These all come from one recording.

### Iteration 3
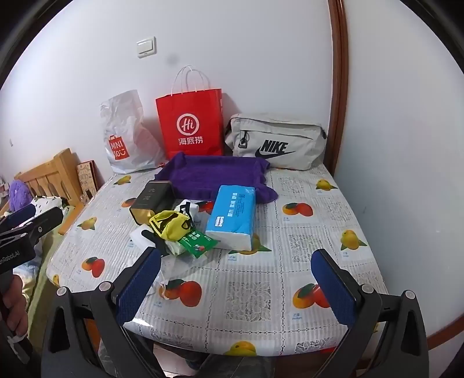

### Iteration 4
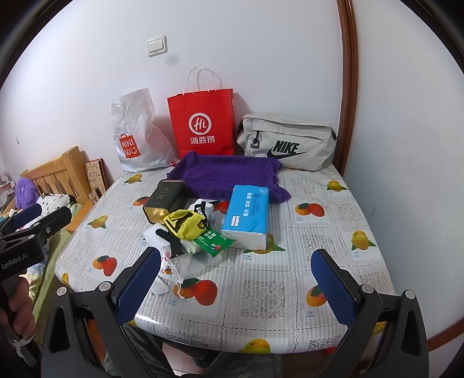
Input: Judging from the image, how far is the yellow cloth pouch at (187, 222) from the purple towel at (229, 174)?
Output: ~30.8 cm
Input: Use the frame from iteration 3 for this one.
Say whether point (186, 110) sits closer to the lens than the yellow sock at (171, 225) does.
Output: no
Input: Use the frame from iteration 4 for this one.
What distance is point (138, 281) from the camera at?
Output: ~7.5 cm
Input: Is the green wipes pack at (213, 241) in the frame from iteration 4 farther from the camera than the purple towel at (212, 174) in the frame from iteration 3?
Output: no
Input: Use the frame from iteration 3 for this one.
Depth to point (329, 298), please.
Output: ~7.6 cm
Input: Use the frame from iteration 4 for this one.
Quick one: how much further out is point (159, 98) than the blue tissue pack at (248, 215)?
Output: ~28.2 cm
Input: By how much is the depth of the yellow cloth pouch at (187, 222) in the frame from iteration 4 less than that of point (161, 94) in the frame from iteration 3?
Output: 29.1 cm
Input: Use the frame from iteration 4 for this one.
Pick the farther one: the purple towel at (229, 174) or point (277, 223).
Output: the purple towel at (229, 174)
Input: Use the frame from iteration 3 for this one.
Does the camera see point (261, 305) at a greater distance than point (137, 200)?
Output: no
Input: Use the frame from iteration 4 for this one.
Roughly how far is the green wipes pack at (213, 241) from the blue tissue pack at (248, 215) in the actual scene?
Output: ~9.0 cm
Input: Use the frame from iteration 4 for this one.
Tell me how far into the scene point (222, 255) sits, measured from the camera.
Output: ~36.0 cm
